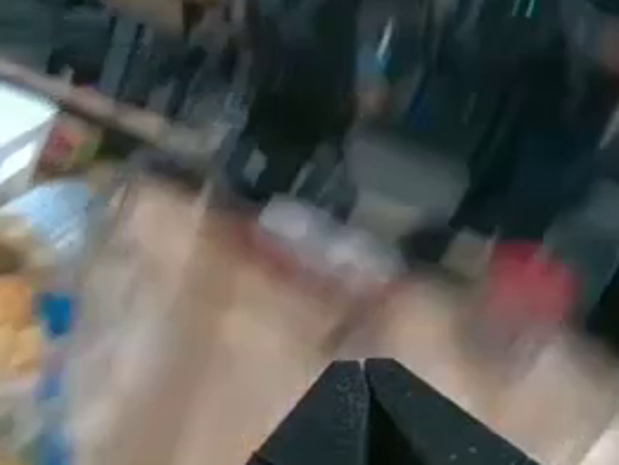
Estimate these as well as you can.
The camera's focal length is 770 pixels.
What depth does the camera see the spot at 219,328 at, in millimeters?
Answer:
501
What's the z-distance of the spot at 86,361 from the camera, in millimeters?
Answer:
412
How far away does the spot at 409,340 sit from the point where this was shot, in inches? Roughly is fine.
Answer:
24
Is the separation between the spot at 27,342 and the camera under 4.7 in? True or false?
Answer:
False.
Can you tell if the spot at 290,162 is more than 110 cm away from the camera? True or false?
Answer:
False.
